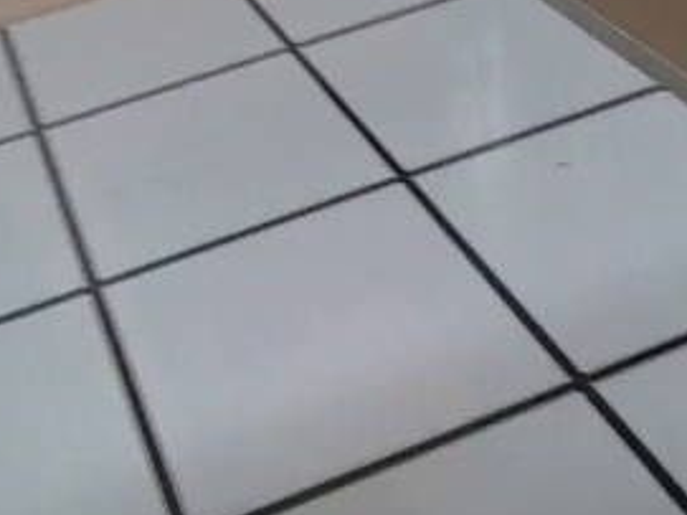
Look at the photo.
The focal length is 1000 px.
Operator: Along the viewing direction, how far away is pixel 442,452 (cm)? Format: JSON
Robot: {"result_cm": 22.9}
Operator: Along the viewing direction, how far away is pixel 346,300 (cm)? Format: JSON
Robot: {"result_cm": 27.4}
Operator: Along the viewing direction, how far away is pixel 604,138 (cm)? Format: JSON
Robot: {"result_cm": 32.0}
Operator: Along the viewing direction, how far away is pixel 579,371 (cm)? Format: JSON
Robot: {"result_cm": 24.4}
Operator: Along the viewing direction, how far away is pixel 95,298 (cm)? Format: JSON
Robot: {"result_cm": 29.1}
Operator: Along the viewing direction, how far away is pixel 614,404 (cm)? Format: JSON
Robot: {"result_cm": 23.5}
